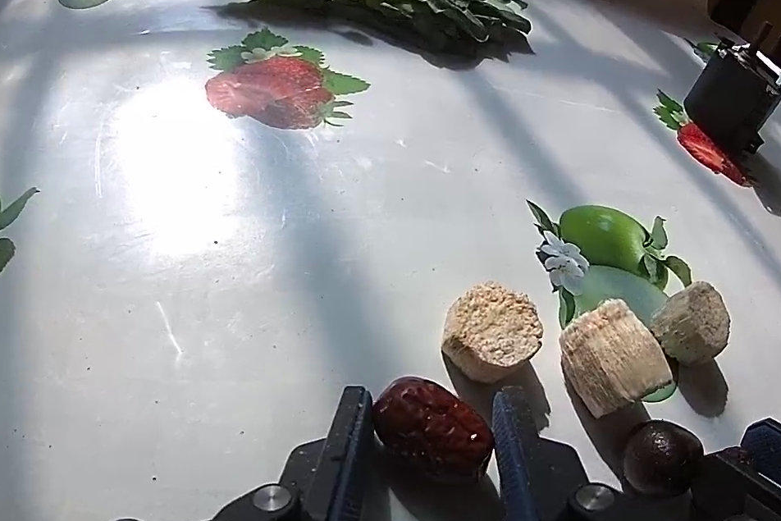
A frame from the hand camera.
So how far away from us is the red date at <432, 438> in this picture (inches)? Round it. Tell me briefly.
The camera sees the red date at <432, 438> at a depth of 4 inches.
